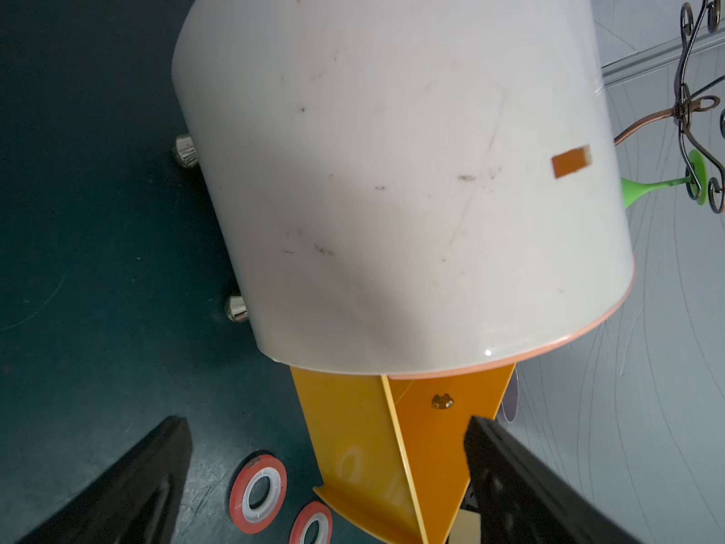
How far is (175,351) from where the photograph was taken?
0.706 ft

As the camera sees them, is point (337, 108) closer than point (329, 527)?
Yes

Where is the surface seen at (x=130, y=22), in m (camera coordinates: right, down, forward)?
(-0.171, -0.172, 0.202)

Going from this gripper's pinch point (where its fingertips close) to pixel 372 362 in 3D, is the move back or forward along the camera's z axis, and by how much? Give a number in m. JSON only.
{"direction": "forward", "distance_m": 0.026}

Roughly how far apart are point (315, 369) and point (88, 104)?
0.721 ft

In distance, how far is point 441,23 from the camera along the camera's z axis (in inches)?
3.81

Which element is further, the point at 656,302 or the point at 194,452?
the point at 656,302

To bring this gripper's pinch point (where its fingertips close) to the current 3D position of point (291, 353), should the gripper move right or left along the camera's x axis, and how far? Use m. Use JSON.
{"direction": "left", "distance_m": 0.024}

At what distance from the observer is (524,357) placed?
0.381 ft

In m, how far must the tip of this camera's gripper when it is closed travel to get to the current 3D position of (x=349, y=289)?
0.048

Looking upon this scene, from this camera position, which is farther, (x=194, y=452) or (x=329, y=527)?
(x=329, y=527)

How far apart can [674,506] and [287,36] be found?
933 millimetres

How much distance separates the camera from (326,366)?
5.28 inches

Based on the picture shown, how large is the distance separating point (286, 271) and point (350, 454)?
4.07 inches

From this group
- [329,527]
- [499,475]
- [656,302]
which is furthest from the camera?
[656,302]

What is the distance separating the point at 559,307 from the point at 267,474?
26.6cm

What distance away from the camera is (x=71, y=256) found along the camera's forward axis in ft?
0.559

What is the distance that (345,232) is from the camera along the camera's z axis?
0.114 m

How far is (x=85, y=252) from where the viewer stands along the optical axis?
0.176 meters

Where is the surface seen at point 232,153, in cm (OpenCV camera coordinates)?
(-6.0, -5.1, 13.4)

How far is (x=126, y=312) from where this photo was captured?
19.2cm

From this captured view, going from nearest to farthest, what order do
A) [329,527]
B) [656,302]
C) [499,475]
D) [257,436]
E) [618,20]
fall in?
[499,475] → [257,436] → [329,527] → [618,20] → [656,302]

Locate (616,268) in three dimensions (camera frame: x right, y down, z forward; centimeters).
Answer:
(10.1, -0.2, 13.4)

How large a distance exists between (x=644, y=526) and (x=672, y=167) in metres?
0.646

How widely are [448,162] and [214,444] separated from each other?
0.255 m

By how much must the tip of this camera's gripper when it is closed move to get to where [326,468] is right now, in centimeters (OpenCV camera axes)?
(-1.3, 6.6, 9.4)

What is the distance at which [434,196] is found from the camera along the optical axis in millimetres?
106
